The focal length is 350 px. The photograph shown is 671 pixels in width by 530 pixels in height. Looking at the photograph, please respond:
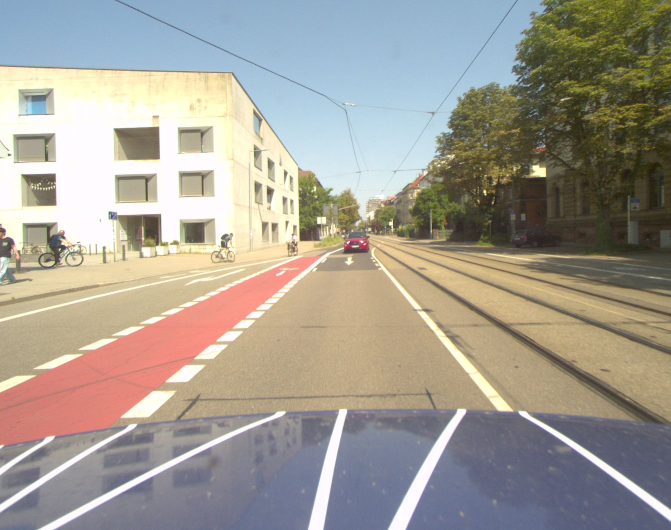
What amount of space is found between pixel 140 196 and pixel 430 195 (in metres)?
44.3

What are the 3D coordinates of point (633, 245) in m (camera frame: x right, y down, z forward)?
(16.68, -1.13, 19.17)

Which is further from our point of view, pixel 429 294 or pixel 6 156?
pixel 6 156

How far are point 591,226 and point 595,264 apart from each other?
58.5 feet

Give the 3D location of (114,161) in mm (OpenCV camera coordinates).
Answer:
(-16564, -7867, 26195)

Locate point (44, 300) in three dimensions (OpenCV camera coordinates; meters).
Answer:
(-8.14, 0.94, 10.17)

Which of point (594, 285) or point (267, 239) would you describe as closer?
point (594, 285)

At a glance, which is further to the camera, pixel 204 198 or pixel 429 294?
pixel 204 198

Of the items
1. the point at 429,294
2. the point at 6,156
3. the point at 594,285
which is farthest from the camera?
the point at 6,156

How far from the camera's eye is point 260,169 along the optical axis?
32853mm

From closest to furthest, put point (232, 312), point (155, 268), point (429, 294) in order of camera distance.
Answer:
1. point (232, 312)
2. point (429, 294)
3. point (155, 268)

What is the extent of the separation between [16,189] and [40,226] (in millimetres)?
3216

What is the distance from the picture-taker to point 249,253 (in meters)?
28.2

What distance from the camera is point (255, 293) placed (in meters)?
9.90

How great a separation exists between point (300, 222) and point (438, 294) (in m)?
49.4

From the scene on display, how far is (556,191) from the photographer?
111 feet

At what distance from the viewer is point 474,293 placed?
8.20 m

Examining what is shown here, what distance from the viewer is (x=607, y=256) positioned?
16957 mm

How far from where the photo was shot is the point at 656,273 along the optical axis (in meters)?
10.9

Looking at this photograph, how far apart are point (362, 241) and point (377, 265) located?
11.2 meters

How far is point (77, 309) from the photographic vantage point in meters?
8.75

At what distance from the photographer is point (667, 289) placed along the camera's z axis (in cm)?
821

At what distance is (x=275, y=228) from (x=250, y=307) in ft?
106
